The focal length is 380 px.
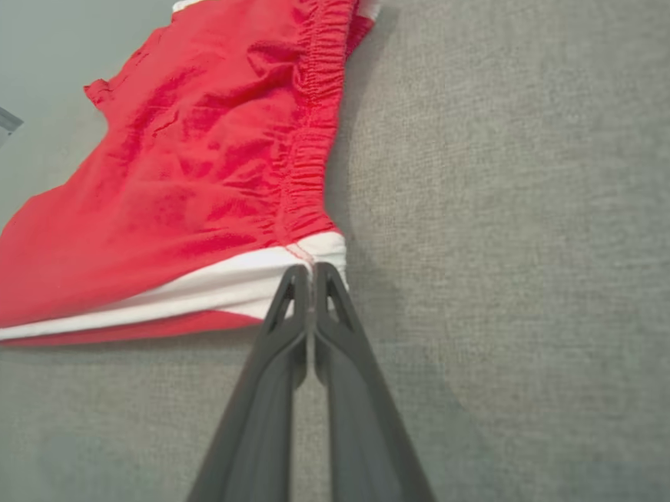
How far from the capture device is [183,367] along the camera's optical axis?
177 millimetres

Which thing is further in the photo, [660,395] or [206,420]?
[206,420]

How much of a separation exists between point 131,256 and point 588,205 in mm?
188

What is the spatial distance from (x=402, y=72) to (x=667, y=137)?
105mm

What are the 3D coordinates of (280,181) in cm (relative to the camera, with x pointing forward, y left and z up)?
(16.9, 2.5, 3.1)

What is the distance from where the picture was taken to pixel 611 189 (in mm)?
127

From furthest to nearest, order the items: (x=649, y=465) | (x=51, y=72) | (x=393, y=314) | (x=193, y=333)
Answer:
(x=51, y=72) > (x=193, y=333) > (x=393, y=314) > (x=649, y=465)

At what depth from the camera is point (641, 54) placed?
140 millimetres

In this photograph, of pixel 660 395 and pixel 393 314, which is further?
pixel 393 314

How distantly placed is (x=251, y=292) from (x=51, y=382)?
0.179 m

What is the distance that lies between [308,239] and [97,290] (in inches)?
4.46

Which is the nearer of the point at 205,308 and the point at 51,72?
the point at 205,308

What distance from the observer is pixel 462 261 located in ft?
0.455

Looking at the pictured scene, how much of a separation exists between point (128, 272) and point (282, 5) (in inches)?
6.33

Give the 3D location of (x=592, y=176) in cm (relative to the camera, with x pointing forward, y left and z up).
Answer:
(13.1, -8.5, 2.5)

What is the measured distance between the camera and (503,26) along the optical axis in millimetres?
169

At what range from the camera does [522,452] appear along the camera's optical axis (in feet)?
0.374

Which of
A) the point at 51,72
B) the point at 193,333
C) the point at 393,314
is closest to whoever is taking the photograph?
the point at 393,314

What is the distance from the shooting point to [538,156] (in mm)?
141

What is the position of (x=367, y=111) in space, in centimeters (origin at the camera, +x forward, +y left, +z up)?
(18.2, -1.5, 6.7)

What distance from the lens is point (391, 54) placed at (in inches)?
7.46

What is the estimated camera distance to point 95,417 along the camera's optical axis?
191 millimetres

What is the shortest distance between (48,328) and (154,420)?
0.281 ft
